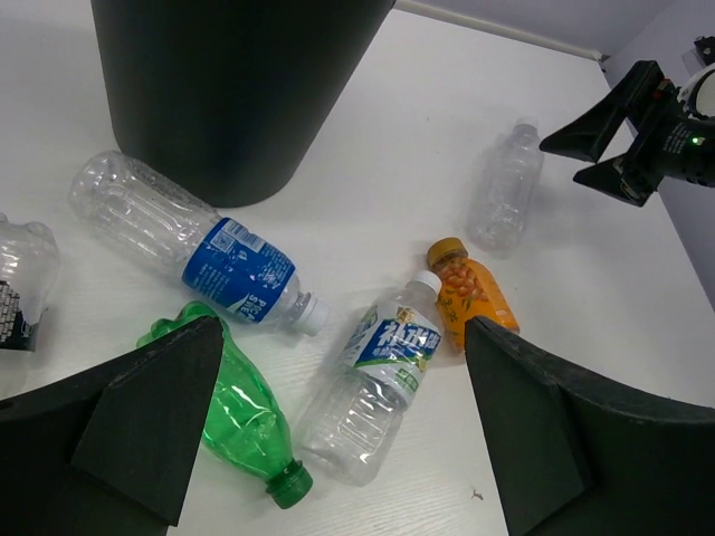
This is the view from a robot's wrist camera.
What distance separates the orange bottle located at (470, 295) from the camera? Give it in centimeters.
Around 41.0 cm.
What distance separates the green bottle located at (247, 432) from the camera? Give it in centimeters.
Around 29.7 cm.
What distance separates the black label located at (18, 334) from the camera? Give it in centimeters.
Around 26.3 cm.
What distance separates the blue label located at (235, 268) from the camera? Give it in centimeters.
Around 32.3 cm.
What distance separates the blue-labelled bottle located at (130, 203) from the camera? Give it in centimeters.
Around 31.7 cm.
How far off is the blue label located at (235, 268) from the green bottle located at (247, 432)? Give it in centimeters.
roughly 11.6 cm
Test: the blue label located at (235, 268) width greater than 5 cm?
Yes.
